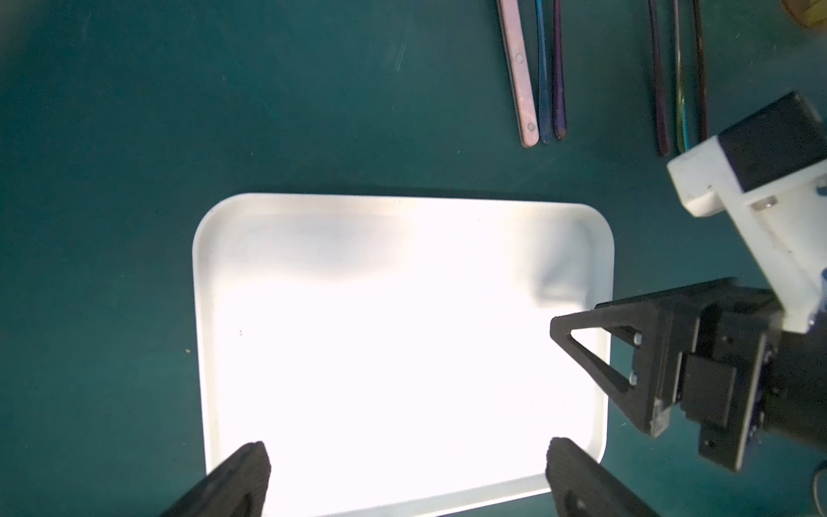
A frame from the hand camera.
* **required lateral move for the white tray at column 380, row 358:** left
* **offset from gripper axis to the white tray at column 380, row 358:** 2.1cm left, 6.4cm down
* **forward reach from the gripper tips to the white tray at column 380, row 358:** 10.7cm
